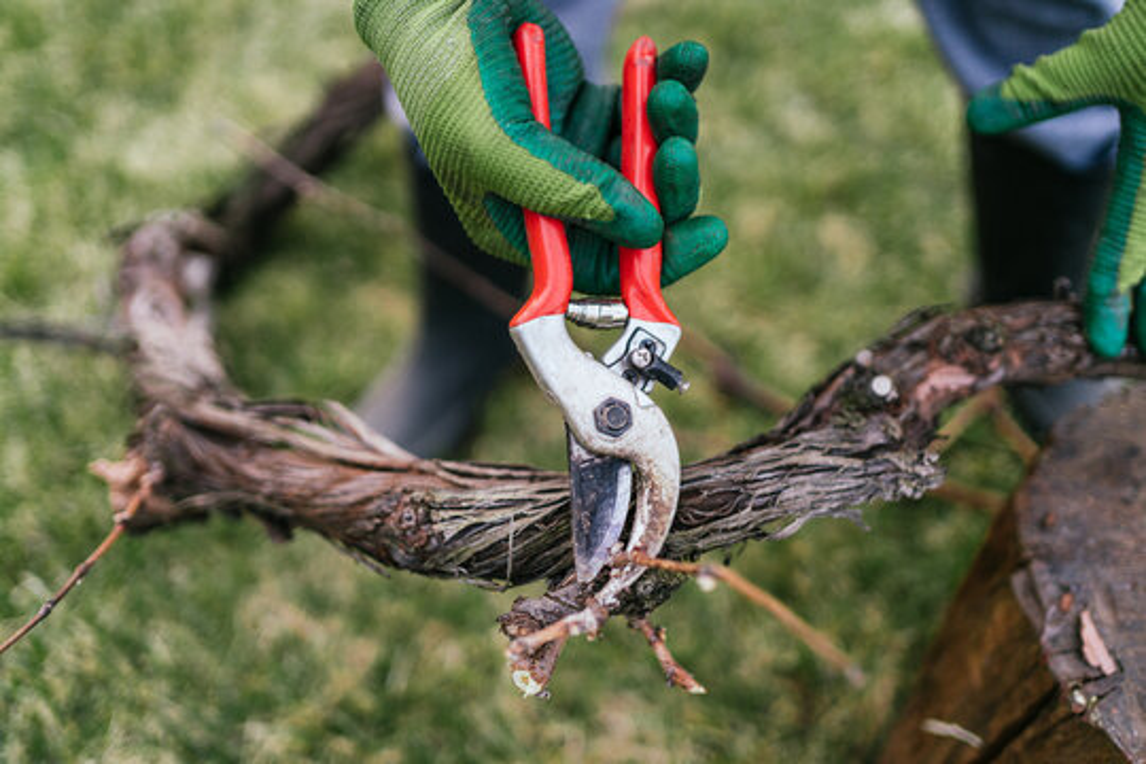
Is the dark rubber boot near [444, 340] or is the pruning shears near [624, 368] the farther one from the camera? The dark rubber boot.
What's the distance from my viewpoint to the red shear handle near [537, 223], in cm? 51.8 cm.
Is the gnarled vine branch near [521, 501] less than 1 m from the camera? Yes.
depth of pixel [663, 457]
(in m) 0.507 m.
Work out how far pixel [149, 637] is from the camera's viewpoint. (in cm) 71.1 cm.
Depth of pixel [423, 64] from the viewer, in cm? 50.6 cm.
